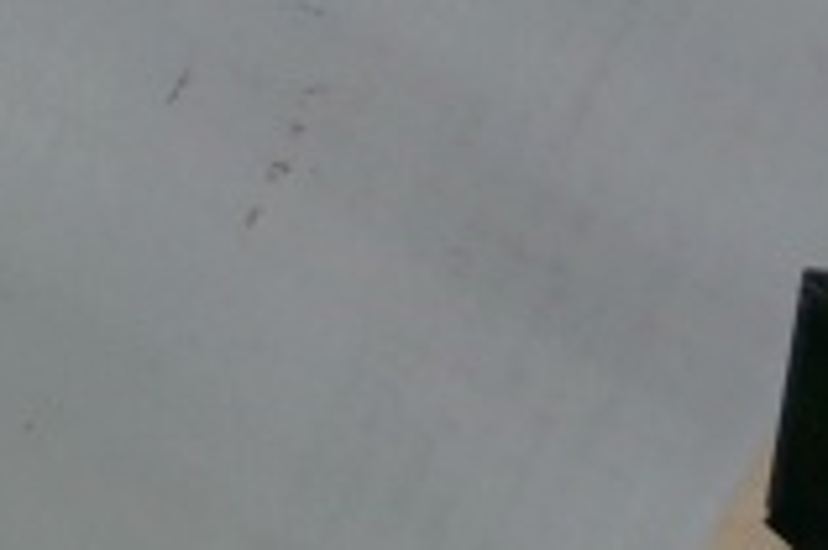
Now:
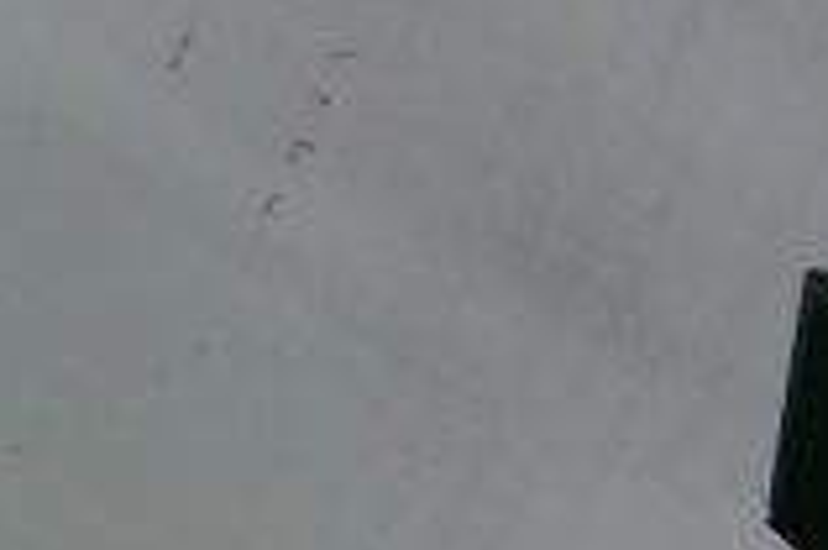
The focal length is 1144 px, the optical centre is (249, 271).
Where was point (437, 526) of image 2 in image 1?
[394, 497]
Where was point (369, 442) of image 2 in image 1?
[335, 422]
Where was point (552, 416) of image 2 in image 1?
[492, 400]
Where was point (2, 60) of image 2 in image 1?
[29, 93]
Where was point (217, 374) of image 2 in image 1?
[205, 362]
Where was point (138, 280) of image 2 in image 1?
[139, 280]
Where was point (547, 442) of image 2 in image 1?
[488, 423]
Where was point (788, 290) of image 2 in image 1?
[689, 292]
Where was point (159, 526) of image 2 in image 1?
[152, 497]
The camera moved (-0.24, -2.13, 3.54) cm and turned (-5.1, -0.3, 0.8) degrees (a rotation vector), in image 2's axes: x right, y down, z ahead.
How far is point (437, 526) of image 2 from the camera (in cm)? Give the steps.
Match in image 1: (394, 497)
Lens distortion: small
Corrected for the turn = (394, 497) rotated by (5.1, 0.3, -0.8) degrees = (401, 391)
Shift in y = 391 - 526 = -135 px
Pixels from centre = 391 - 271 = 120 px
Depth = (focal length × move down - pixels from centre × move ahead) / shift = (1144 × (-2.13) - 120 × 3.54) / (-135) = (-2436.72 - 424.8) / (-135) = -2861.52 / (-135) = 21.2 cm
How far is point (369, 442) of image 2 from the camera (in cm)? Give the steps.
Match in image 1: (335, 422)
Lens distortion: small
Corrected for the turn = (335, 422) rotated by (5.1, 0.3, -0.8) degrees = (342, 318)
Shift in y = 318 - 442 = -124 px
Pixels from centre = 318 - 271 = 47 px
Depth = (focal length × move down - pixels from centre × move ahead) / shift = (1144 × (-2.13) - 47 × 3.54) / (-124) = (-2436.72 - 166.38) / (-124) = -2603.1 / (-124) = 21.0 cm
